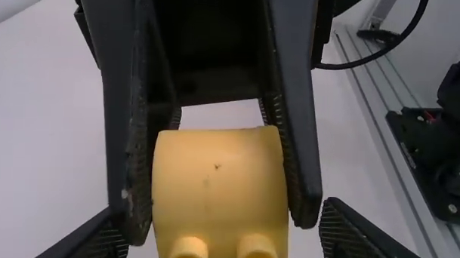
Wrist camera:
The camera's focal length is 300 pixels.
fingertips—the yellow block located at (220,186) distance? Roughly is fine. 3 cm
